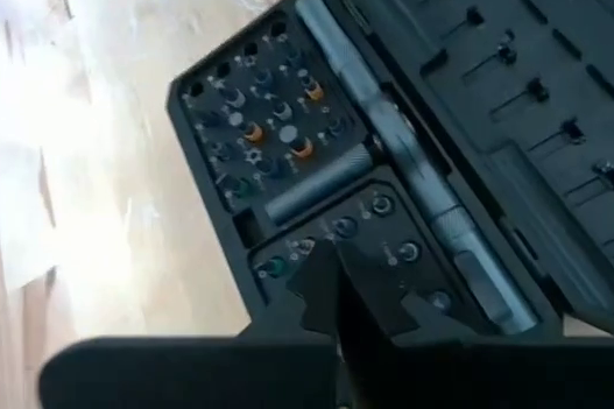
fingertip-to-bit grid @ (280, 128) lateral offset	Left 2.0 cm
wrist cam up-down from the tool axis to the bit grid @ (280, 128)	Up 2.8 cm
the bit grid @ (280, 128) distance along gripper axis	6.2 cm
